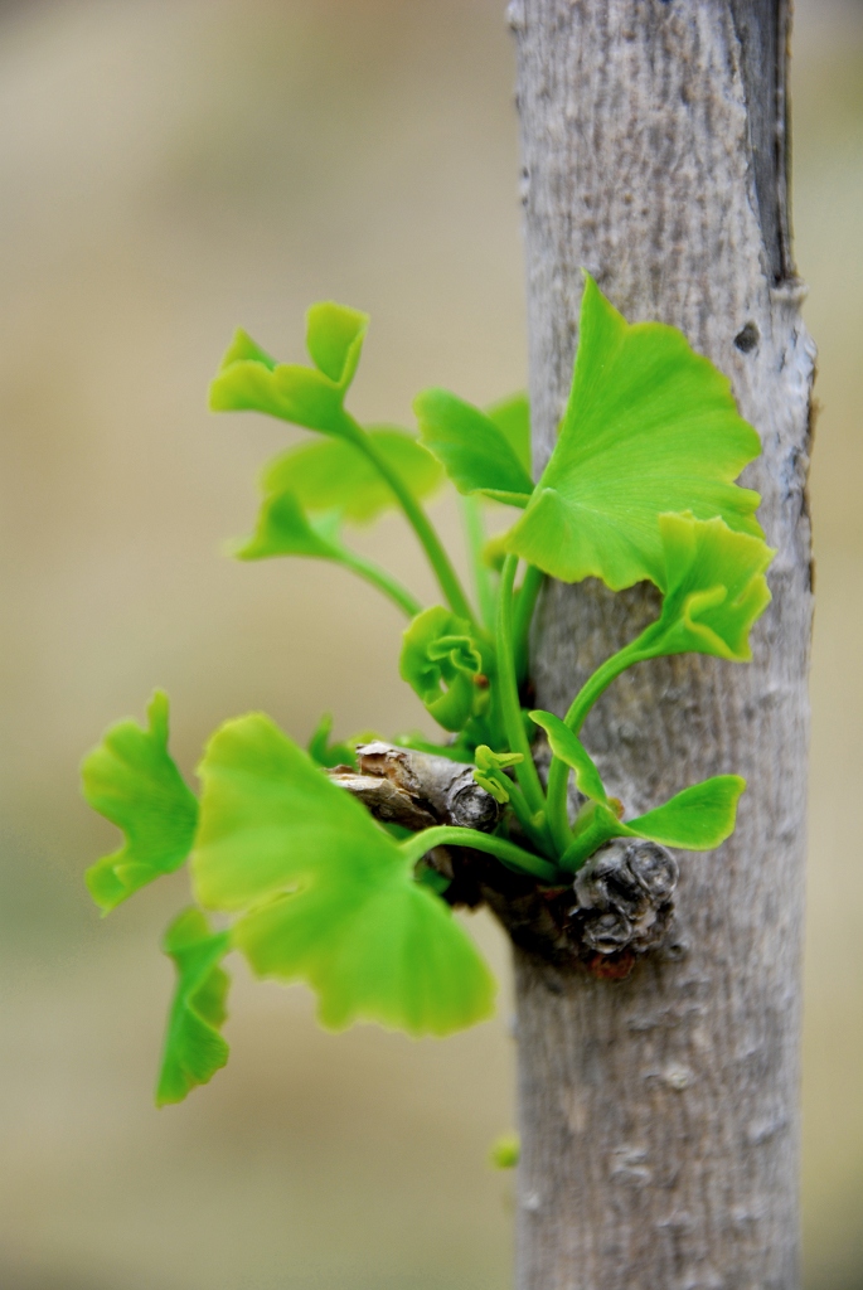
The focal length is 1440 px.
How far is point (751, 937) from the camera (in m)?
0.163
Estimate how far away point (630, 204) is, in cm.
15.6
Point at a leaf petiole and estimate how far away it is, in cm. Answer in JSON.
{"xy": [513, 693], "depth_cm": 15.0}
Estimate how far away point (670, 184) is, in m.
0.155
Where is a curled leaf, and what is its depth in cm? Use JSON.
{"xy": [635, 452], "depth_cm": 14.4}
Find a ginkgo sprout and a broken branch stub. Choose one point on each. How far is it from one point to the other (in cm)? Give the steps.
Ginkgo sprout: pixel (459, 668), depth ≈ 15.0 cm
Broken branch stub: pixel (417, 789), depth ≈ 15.4 cm
Difference in the image plane ≈ 1.4 cm
Depth difference = 15.4 - 15.0 = 0.4 cm
Straight-line distance = sqrt(difference in the image plane^2 + depth difference^2) = sqrt(1.4^2 + 0.4^2) = 1.5 cm
